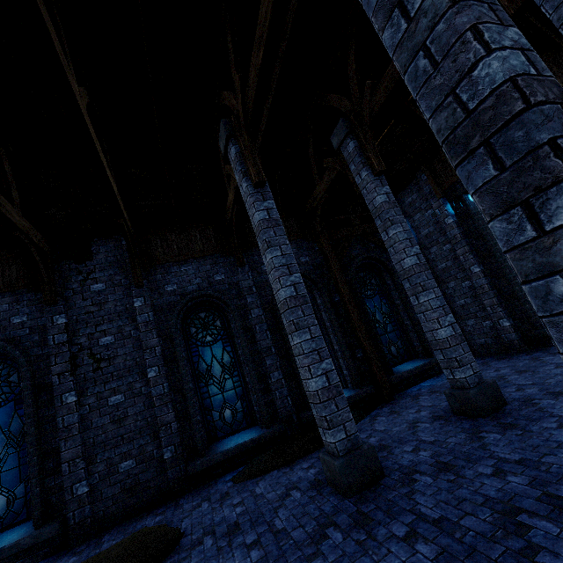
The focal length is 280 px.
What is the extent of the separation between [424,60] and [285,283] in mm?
3708

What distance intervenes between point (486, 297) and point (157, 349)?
1052 centimetres

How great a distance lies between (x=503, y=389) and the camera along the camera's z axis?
20.8 feet

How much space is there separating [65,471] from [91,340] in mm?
2853

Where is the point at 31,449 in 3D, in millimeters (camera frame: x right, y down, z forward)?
(-5320, 3563, 5984)

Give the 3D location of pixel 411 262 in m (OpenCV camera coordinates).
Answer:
(2.84, -0.41, 6.17)

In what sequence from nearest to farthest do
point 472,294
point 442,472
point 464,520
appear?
point 464,520, point 442,472, point 472,294

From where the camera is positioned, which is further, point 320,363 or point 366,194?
point 366,194

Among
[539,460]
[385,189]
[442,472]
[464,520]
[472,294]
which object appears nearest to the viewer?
[464,520]

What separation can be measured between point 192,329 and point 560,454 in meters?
7.86

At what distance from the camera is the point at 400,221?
6.50 m

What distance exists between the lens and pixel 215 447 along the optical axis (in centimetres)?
720

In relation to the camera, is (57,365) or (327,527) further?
(57,365)

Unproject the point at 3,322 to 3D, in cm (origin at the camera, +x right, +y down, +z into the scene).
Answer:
(-676, 99, 684)

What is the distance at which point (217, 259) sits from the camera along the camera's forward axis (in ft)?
29.2

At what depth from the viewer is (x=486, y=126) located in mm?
1604

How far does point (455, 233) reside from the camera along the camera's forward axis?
10.1 metres

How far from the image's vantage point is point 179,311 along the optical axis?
781 cm

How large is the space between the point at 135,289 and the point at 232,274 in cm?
278

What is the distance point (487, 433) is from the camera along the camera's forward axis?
466 centimetres

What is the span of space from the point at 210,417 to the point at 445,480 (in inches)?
228

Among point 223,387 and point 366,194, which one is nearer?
point 366,194

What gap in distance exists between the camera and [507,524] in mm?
2773
